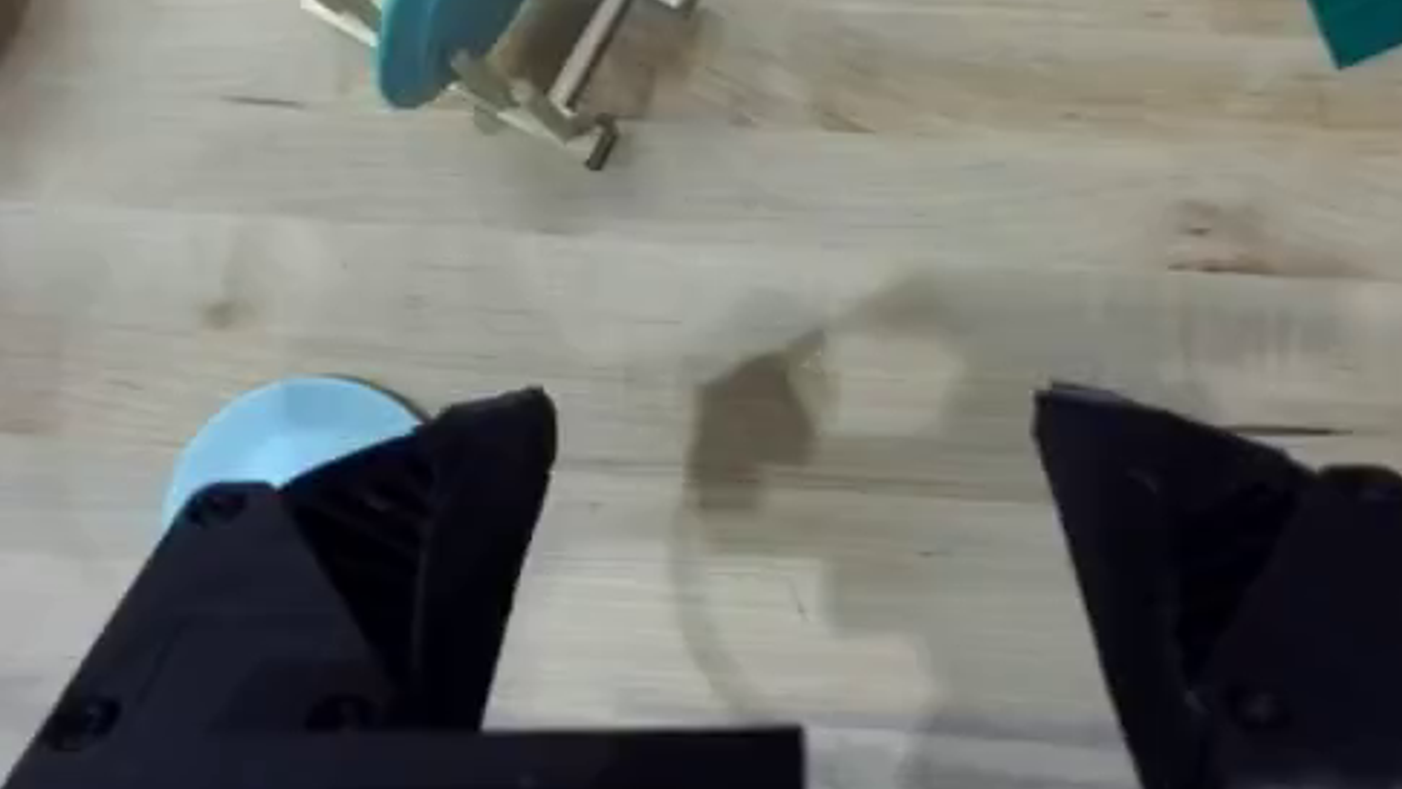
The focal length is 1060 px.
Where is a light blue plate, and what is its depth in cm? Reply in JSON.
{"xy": [284, 437], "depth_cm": 40.3}
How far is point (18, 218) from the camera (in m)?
0.415
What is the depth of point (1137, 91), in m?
0.399
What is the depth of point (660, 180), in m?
0.405
